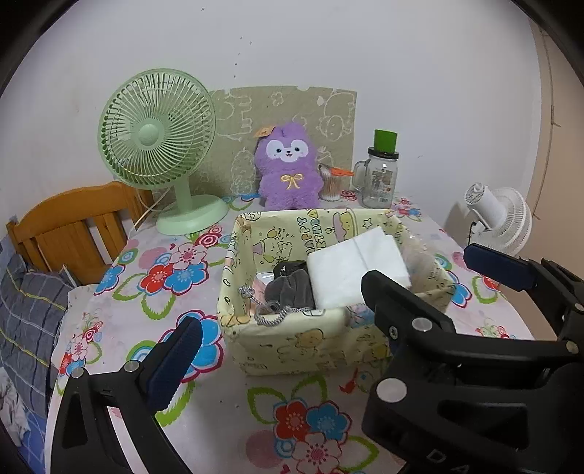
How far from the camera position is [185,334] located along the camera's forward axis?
9.2 centimetres

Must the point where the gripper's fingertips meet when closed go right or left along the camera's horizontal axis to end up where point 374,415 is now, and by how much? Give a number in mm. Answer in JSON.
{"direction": "right", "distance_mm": 20}

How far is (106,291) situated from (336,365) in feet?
1.212

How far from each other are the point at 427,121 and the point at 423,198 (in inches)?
10.40

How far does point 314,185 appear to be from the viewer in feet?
1.512

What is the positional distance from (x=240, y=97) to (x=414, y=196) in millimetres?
594

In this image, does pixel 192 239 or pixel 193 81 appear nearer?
pixel 193 81

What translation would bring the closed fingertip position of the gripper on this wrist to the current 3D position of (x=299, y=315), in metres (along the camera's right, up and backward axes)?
(0.003, -0.003, -0.009)

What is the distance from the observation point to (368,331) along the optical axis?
0.159 metres

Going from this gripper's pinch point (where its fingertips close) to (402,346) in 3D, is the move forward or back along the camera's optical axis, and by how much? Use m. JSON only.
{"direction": "back", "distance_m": 0.070}

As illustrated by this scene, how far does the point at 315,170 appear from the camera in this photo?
18.44 inches

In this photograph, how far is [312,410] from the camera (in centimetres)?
16.8

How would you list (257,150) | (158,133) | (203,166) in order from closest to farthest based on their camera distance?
(158,133)
(257,150)
(203,166)

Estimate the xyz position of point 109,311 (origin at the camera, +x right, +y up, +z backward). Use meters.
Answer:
(-0.275, -0.085, -0.243)

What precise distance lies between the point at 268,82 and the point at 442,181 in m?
0.628

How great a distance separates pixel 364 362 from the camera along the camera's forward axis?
206 mm

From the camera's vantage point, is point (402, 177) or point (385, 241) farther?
point (402, 177)

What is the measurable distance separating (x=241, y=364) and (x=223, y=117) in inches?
20.66

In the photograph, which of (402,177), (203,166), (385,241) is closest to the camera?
(385,241)

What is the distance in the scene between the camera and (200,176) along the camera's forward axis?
1.729ft

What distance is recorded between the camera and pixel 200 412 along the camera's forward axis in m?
0.158

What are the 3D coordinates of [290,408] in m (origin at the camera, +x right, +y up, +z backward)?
(-0.003, -0.139, -0.170)

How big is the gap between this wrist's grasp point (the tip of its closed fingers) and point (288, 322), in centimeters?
1.0

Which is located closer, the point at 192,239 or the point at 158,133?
the point at 158,133

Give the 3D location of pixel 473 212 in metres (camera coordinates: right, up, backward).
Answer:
(0.585, 0.140, -0.553)

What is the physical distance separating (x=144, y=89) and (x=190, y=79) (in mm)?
76

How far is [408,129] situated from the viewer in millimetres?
515
